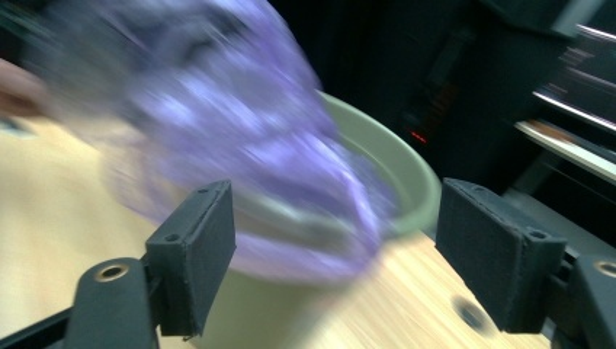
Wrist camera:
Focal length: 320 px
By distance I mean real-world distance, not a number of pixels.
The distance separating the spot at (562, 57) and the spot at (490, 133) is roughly 44 cm.
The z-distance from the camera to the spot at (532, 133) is 133 cm.
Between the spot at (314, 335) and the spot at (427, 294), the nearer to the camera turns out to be the spot at (314, 335).
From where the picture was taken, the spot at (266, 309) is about 21 cm away.
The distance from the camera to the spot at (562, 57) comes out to 144 cm.
